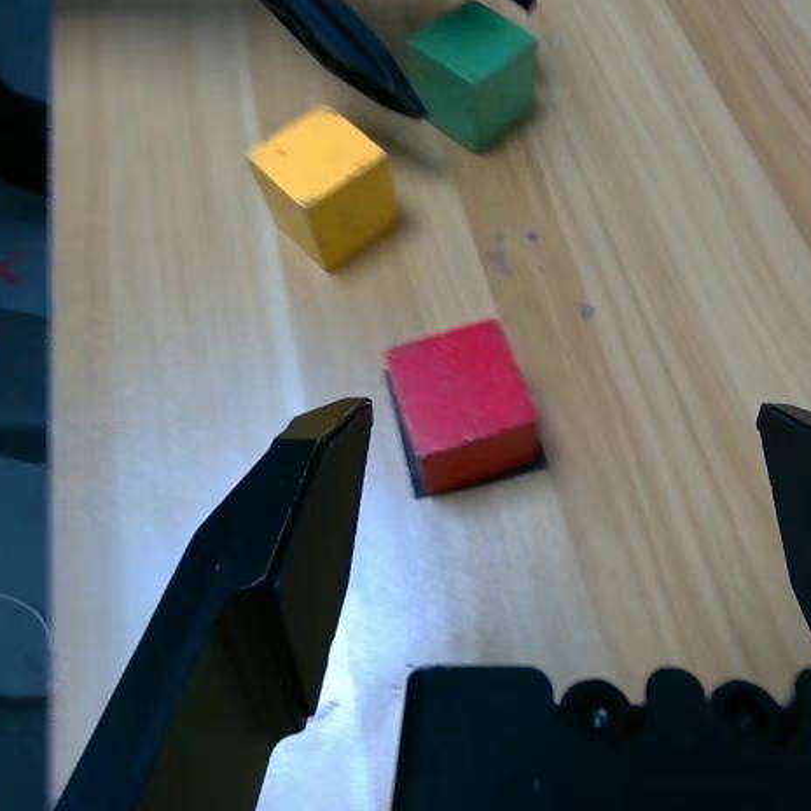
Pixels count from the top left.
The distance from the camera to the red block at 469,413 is 21.7 cm.
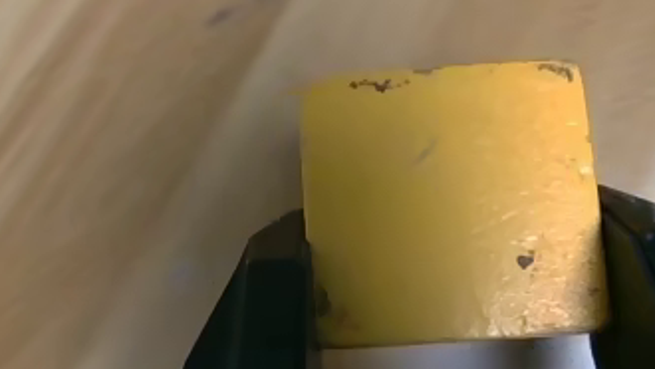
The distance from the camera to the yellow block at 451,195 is 10.9 cm.
